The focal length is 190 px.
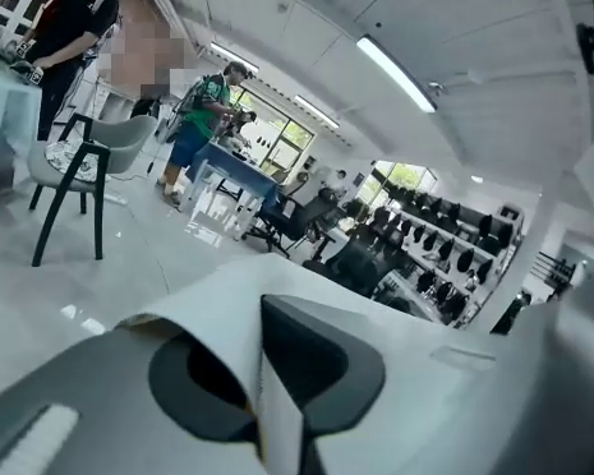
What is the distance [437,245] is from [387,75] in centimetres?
238.1

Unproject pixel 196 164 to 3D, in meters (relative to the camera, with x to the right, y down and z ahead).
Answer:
(-0.951, -0.687, 1.572)

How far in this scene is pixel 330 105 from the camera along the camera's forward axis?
11.605ft

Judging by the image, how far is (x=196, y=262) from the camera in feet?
4.344

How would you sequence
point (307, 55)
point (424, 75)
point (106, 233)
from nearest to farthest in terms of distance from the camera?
point (106, 233) < point (424, 75) < point (307, 55)

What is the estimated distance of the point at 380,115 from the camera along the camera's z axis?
10.693 ft

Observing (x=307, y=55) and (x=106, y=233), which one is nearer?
(x=106, y=233)

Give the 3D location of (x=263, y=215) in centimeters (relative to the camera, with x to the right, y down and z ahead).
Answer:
(-38.2, -25.6, 219.5)

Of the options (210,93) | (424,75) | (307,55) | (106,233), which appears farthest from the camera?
(307,55)

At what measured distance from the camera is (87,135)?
0.554 metres

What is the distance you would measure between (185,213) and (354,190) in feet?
19.117

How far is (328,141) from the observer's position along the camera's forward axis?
18.280 feet

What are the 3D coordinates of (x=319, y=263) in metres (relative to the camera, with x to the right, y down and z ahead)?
(0.197, 0.225, 1.676)

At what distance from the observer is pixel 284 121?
5.014m

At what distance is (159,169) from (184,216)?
1.292 meters

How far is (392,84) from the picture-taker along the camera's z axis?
7.320ft

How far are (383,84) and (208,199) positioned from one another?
3.234m

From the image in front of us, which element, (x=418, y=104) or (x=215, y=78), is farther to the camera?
(x=418, y=104)

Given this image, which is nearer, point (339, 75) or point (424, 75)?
point (424, 75)

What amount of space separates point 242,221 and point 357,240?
52.12 inches

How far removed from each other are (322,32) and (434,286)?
357.2cm

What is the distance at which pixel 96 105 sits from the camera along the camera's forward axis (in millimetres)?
1510

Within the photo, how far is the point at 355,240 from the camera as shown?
1.799m
